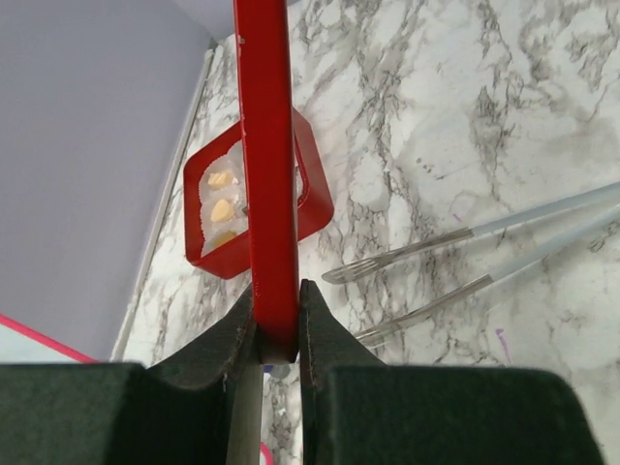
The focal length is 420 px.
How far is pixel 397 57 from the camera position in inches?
20.92

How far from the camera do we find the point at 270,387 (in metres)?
0.441

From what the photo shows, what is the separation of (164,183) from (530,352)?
24.25 inches

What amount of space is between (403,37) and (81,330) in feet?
1.967

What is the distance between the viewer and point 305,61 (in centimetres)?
63.9

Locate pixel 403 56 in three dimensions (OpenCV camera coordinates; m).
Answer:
(0.116, -0.219, 0.526)

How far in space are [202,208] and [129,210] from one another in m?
0.166

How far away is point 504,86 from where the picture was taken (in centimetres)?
42.9

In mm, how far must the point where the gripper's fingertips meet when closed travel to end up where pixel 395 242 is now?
295

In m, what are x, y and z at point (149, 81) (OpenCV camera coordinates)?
(-0.284, -0.266, 0.736)

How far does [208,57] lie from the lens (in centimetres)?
83.4

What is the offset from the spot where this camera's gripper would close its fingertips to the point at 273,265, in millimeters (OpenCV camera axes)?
(1, -12, -44)

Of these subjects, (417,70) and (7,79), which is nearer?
(417,70)

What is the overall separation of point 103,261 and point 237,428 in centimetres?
63.6

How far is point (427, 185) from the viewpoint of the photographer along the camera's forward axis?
43.2 centimetres

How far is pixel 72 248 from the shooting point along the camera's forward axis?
1.954ft

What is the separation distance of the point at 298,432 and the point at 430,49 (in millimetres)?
452

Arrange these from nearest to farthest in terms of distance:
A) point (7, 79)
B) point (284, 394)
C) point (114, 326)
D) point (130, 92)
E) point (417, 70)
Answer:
point (284, 394), point (417, 70), point (7, 79), point (114, 326), point (130, 92)

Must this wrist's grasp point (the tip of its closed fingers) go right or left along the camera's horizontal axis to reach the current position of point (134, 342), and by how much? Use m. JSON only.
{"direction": "left", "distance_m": 0.247}

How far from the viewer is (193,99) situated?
31.24 inches

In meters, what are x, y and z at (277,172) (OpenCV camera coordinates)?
(-0.008, -0.014, 0.101)

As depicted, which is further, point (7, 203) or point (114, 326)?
point (114, 326)

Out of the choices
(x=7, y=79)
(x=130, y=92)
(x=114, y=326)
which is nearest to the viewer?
(x=7, y=79)

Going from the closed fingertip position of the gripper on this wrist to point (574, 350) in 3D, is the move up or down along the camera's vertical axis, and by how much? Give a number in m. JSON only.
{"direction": "down", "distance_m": 0.066}

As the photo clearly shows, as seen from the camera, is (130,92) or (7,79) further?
(130,92)

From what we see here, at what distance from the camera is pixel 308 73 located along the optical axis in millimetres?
623
